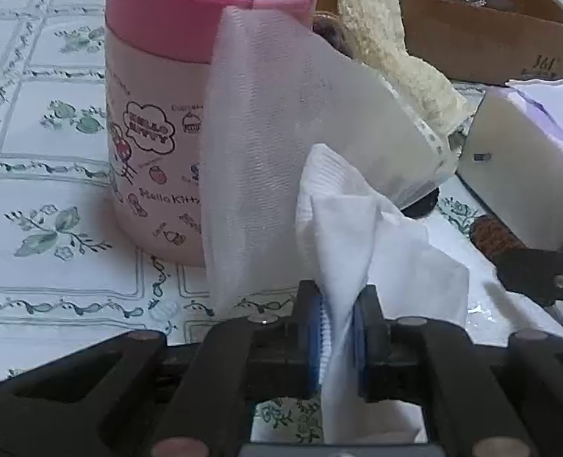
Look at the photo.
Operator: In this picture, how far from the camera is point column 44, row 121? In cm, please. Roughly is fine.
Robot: I'd say 29 cm.
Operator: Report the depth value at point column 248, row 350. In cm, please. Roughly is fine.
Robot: I'd say 10 cm.
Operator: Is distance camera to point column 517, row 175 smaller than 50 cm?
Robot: yes
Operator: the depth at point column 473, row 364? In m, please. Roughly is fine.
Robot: Roughly 0.08 m from the viewpoint.
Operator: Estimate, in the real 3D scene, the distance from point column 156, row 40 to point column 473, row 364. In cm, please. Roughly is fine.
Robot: Approximately 14 cm.
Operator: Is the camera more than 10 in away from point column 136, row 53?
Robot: no
